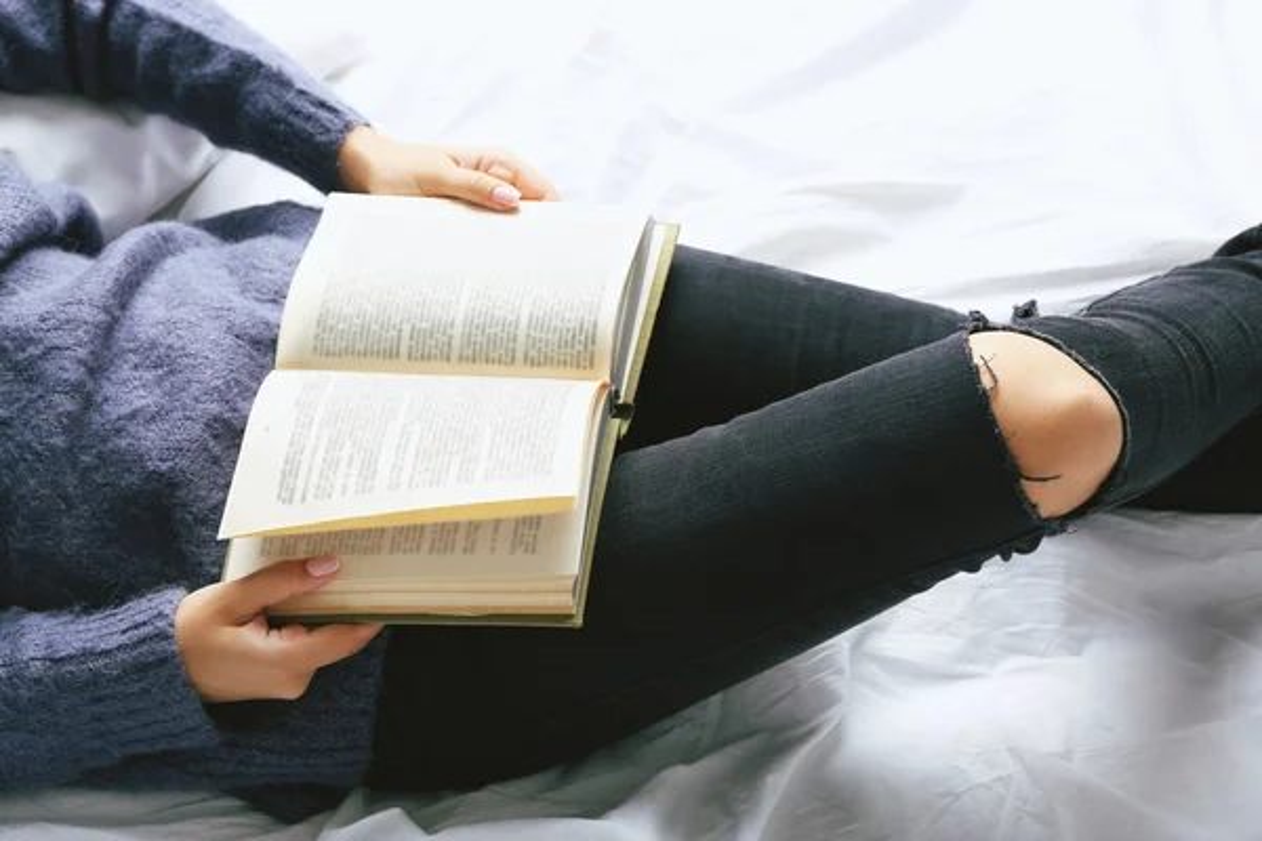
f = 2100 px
Measured from the camera, the open book seen at (446, 408) is 1.2 m away.
The z-distance from the camera to pixel (1107, 686) is 1.3 m.
The real-world distance between the open book seen at (446, 408) and pixel (141, 280) is approximately 0.3 m.
The real-world distance between pixel (1185, 570) and pixel (619, 221) is approximately 0.4 m.
Seen from the camera, pixel (1185, 570) lies at a depth of 1.4 m.
